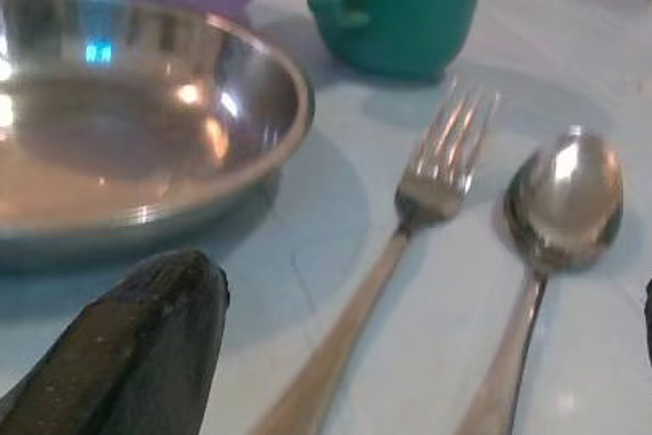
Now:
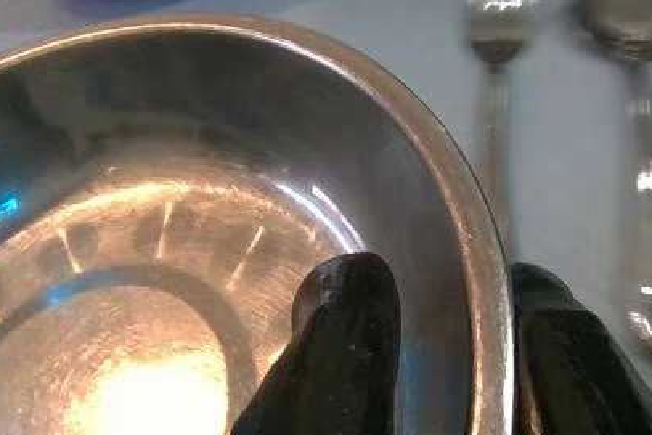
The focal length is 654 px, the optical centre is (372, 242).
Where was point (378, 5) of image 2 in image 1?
[339, 123]
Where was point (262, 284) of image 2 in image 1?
hidden
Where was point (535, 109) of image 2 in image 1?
[424, 284]
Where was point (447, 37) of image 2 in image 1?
[382, 179]
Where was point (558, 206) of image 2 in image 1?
[390, 397]
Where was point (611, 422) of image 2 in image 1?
on the gripper
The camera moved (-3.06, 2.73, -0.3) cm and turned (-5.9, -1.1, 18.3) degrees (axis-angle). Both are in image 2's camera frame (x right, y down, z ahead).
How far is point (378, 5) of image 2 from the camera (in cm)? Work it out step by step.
In image 1: (339, 123)
Lens distortion: small
With the camera's turn undone = (339, 123) rotated by (5.9, 1.1, -18.3) degrees = (303, 68)
Parallax in x = 303 − 378 = -75 px
Pixels from centre = 303 − 372 = -69 px
Depth = (focal length × move right − pixels from centre × move ahead) ÷ parallax = (654 × (-3.06) − (-69) × (-0.3)) ÷ (-75) = (-2001.24 − 20.7) ÷ (-75) = -2021.94 ÷ (-75) = 27.0 cm
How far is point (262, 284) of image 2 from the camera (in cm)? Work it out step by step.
In image 1: hidden, so can't triangulate
Depth by eye ≈ 14.0 cm
